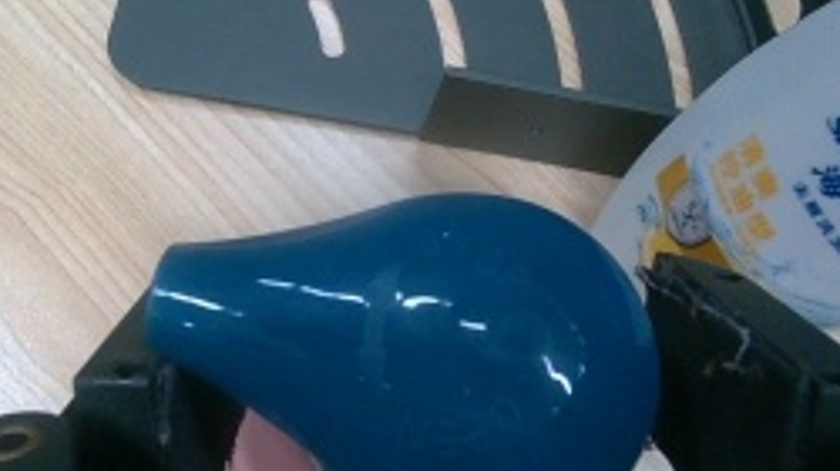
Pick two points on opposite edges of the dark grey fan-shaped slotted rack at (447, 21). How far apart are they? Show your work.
True span ≈ 22.2 cm
Edges: (115, 21), (771, 21)
Span in pixels = 771 − 115 = 656 px
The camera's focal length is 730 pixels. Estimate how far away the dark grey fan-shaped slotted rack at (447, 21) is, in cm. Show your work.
Depth = focal length × true span / span in pixels = 730 × 22.2 / 656 = 24.7 cm
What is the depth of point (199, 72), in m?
0.229
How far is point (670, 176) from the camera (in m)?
0.172
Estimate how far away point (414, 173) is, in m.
0.232
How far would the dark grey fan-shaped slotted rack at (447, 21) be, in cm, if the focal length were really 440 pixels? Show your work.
Depth = focal length × true span / span in pixels = 440 × 22.2 / 656 = 14.9 cm
